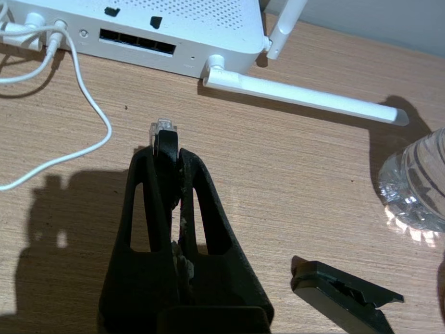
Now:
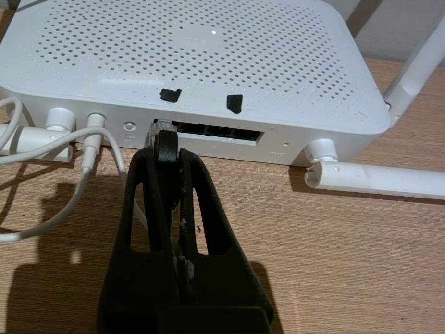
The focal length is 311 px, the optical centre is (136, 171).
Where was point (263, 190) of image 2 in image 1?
[176, 91]
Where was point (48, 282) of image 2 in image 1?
[19, 125]
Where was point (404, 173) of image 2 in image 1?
[266, 81]
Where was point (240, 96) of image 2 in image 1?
[160, 18]
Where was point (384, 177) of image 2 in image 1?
[251, 81]
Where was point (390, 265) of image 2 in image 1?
[252, 143]
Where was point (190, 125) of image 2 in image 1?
[126, 36]
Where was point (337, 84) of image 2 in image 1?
[232, 20]
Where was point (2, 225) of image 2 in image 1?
out of view
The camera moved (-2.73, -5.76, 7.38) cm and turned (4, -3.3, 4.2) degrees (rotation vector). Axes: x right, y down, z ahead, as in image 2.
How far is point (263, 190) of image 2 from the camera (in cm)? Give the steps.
Match in image 1: (176, 91)
Lens distortion: small
Without the rotation = (176, 91) rotated by (-4, 3.3, -4.2) degrees = (188, 110)
Parallax in y = 110 − 190 = -80 px
Pixels from centre = 110 − 171 = -61 px
Depth = (focal length × move down − pixels from centre × move ahead) / parallax = (311 × (-5.76) − (-61) × 7.38) / (-80) = (-1791.36 − (-450.18)) / (-80) = -1341.18 / (-80) = 16.8 cm
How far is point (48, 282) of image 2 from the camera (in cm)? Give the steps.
Match in image 1: (19, 125)
Lens distortion: small
Without the rotation = (19, 125) rotated by (-4, 3.3, -4.2) degrees = (38, 155)
Parallax in y = 155 − 282 = -127 px
Pixels from centre = 155 − 171 = -16 px
Depth = (focal length × move down − pixels from centre × move ahead) / parallax = (311 × (-5.76) − (-16) × 7.38) / (-127) = (-1791.36 − (-118.08)) / (-127) = -1673.28 / (-127) = 13.2 cm
